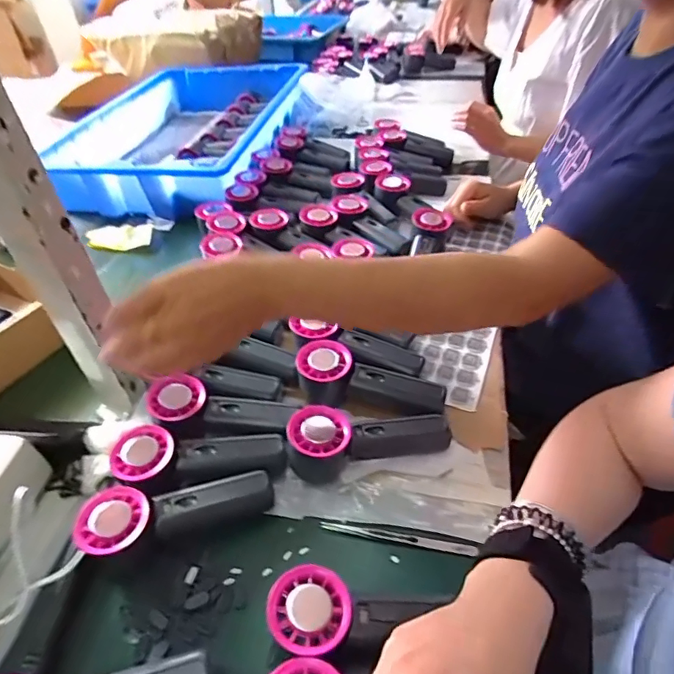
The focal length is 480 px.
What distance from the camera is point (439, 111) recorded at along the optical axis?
1.271m

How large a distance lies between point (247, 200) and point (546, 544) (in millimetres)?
677

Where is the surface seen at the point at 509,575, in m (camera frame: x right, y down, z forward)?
(0.108, 0.149, 0.302)

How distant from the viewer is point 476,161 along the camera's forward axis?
1.017m

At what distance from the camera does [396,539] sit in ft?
1.377

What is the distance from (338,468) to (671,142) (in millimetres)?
402

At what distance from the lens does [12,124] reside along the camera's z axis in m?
0.365

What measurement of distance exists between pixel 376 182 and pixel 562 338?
40.1 cm

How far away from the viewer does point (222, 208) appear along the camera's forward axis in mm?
779

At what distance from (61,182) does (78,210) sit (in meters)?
0.063

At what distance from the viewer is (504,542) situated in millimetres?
322

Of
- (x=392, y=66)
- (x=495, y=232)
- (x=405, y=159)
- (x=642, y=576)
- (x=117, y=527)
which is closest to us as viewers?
(x=117, y=527)

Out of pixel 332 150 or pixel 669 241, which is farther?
pixel 332 150

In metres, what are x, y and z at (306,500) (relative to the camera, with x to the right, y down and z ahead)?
(-0.029, 0.154, 0.452)

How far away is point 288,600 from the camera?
34.0cm

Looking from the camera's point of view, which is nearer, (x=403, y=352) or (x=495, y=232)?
(x=403, y=352)

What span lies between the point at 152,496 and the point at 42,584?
10.1 centimetres

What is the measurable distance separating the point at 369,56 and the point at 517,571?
1.507m

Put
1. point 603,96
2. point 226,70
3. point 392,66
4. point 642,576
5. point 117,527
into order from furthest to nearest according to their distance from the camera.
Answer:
point 392,66
point 226,70
point 603,96
point 642,576
point 117,527

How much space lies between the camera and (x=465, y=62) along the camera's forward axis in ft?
5.047

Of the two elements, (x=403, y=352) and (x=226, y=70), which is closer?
(x=403, y=352)

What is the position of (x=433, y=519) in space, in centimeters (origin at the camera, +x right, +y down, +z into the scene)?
(8.7, 16.5, 43.4)

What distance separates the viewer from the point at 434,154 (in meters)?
0.959
